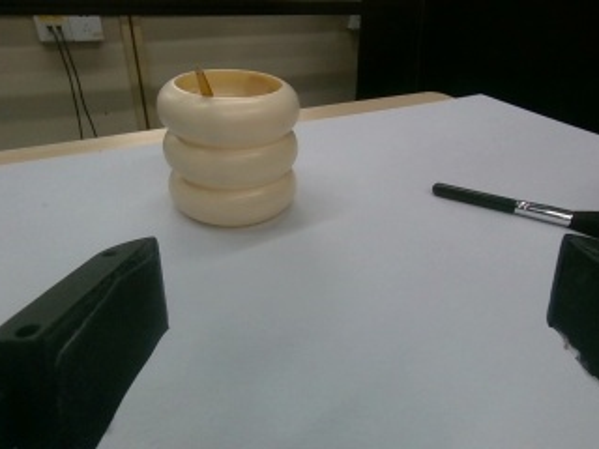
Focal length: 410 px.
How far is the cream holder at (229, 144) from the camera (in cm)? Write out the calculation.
Actual size ≈ 9.6 cm
Edges: (163, 147), (296, 147)
Size in pixels = 296 - 163 = 133 px
Distance from the camera = focal length × actual size / size in pixels = 410 × 9.6 / 133 = 29.6 cm
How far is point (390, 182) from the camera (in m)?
0.398
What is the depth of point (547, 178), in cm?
43.0
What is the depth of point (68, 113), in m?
1.293
